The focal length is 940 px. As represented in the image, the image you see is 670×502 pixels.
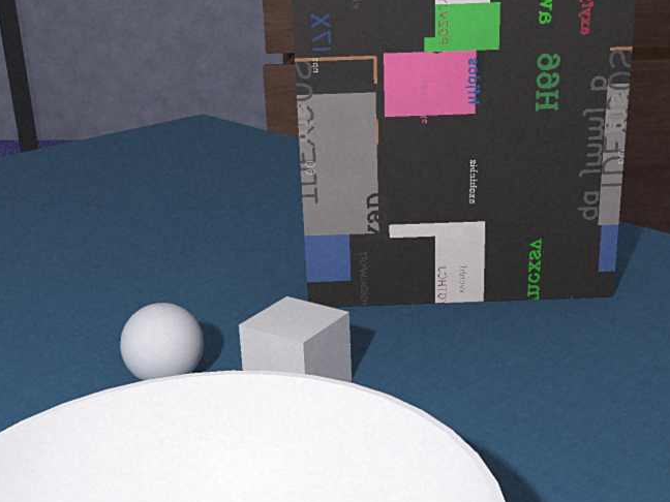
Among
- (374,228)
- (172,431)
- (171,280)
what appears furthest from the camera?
(171,280)

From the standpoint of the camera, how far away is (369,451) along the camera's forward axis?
0.353 m

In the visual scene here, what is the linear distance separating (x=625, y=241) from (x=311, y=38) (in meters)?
0.285

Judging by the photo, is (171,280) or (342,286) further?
(171,280)

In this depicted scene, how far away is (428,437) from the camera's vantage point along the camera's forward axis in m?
0.331

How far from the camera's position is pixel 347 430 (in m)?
0.359

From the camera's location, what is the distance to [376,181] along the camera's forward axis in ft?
1.795

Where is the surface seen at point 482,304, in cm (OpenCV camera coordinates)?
(9.0, 3.3, 57.3)

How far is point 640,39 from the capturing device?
1.323 meters

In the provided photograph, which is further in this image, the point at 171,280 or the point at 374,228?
the point at 171,280

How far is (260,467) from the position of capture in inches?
14.50

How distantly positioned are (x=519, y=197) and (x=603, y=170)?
0.166 feet

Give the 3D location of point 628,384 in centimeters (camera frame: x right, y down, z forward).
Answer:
(15.0, 6.8, 47.5)

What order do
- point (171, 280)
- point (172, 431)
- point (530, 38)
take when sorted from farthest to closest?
point (171, 280) → point (530, 38) → point (172, 431)

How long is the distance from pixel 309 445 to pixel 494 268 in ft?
0.779

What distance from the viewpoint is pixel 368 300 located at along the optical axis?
1.886ft

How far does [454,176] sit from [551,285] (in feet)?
0.308

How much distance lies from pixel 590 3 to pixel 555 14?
0.020 meters

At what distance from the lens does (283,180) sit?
831 mm

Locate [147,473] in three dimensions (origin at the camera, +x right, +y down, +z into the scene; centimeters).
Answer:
(-7.3, 8.6, 36.4)

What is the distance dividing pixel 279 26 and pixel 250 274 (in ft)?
2.705

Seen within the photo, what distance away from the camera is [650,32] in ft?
4.323
